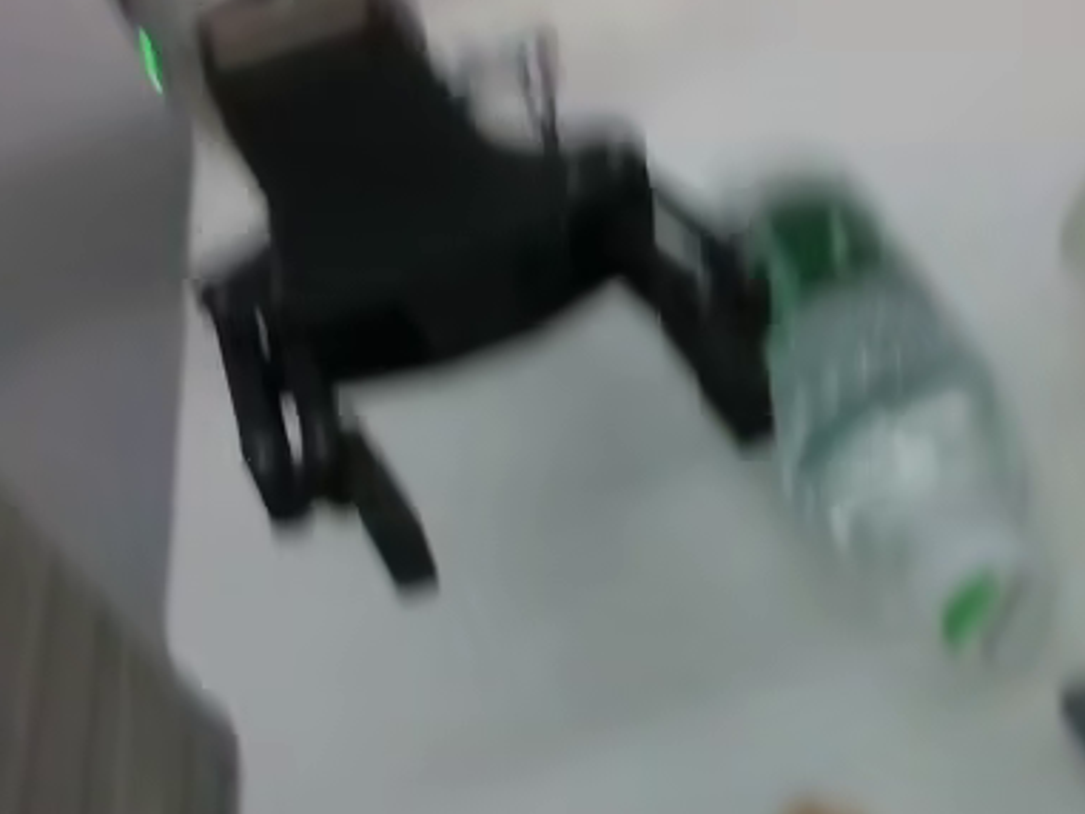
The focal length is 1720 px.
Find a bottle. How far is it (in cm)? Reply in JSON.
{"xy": [898, 456], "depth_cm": 39.5}
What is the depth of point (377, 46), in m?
0.351
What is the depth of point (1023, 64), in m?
0.592
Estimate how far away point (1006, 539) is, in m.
0.381
